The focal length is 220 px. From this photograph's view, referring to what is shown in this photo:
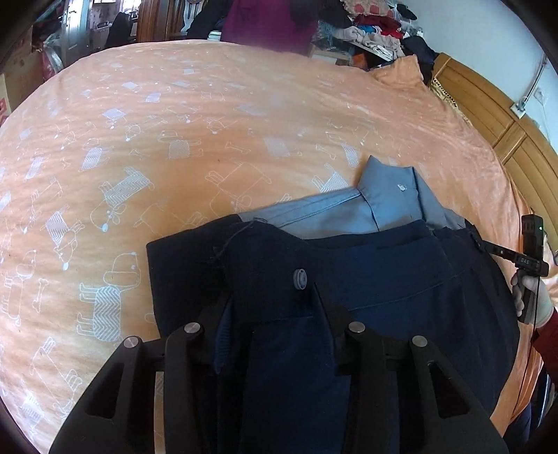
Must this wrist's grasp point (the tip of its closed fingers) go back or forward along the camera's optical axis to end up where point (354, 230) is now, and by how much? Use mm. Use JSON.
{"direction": "forward", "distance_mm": 52}

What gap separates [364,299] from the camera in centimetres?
13.4

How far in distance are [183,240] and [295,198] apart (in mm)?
99

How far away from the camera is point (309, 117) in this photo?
0.929 ft

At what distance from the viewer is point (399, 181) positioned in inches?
9.63

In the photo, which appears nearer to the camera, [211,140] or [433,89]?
[211,140]

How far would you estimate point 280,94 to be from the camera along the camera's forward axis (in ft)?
1.07

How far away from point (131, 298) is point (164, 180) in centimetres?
9.7

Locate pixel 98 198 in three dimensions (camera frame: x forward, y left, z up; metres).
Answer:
(0.129, 0.147, 0.028)

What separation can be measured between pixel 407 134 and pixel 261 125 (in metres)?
0.39

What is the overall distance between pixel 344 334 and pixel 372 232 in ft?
0.46

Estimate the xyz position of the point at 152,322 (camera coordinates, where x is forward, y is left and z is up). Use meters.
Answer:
(0.103, 0.073, -0.053)

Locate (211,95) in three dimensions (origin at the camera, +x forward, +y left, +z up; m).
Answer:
(0.264, 0.099, 0.206)

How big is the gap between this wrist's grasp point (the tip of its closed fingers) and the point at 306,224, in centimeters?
6.3

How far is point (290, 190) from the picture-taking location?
18.5 cm

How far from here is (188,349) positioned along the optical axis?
61 millimetres

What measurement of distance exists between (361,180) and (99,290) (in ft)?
0.84

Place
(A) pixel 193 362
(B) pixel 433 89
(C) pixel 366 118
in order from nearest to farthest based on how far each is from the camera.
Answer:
(A) pixel 193 362
(C) pixel 366 118
(B) pixel 433 89

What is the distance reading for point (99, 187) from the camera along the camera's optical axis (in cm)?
13.4

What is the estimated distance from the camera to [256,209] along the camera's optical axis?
164 millimetres

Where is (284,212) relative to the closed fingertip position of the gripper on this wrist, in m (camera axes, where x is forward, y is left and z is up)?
(0.040, -0.006, 0.051)

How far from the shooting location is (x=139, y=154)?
0.539ft

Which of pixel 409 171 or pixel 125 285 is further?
pixel 409 171

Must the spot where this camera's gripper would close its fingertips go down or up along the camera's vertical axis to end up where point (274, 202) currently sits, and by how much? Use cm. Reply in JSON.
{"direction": "up", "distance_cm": 6.0}

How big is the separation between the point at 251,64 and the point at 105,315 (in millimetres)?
576

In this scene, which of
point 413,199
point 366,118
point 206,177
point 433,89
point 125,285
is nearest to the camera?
point 125,285

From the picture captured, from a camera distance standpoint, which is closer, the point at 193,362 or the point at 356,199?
the point at 193,362
